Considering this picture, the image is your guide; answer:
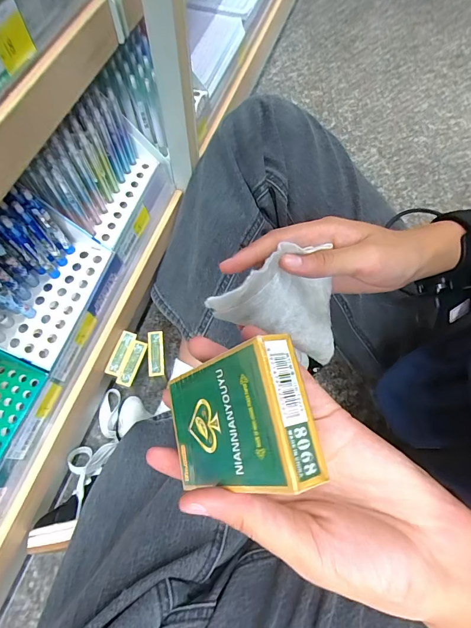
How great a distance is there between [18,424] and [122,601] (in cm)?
18.8

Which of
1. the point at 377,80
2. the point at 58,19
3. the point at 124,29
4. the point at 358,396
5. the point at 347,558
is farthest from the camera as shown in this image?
the point at 377,80

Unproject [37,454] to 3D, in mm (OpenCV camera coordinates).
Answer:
(-211, 150, 389)

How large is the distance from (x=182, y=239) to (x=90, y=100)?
0.604 ft

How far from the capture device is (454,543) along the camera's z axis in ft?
0.517

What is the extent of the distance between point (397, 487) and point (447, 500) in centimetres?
2.4

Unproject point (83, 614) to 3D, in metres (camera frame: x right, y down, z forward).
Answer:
(-0.114, 0.225, 0.274)

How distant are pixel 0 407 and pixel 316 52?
3.052 feet

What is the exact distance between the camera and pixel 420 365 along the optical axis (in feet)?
1.137

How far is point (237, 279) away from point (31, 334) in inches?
9.21

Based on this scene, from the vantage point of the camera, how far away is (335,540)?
0.148 metres

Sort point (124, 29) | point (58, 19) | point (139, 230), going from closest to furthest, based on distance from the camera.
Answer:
1. point (58, 19)
2. point (124, 29)
3. point (139, 230)

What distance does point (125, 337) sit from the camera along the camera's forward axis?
0.471 metres

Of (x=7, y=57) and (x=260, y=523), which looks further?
(x=7, y=57)

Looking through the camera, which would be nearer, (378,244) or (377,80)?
(378,244)

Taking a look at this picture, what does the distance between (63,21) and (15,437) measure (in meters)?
0.377

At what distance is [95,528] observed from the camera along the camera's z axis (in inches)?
13.74

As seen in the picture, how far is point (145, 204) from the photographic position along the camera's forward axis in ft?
1.554

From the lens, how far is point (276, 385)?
14.2 cm

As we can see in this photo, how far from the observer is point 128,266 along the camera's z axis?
1.515ft

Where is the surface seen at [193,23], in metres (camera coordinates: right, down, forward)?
(-0.072, -0.505, 0.634)

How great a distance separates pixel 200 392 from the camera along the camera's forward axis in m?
0.181

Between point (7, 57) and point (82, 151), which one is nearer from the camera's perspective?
point (7, 57)
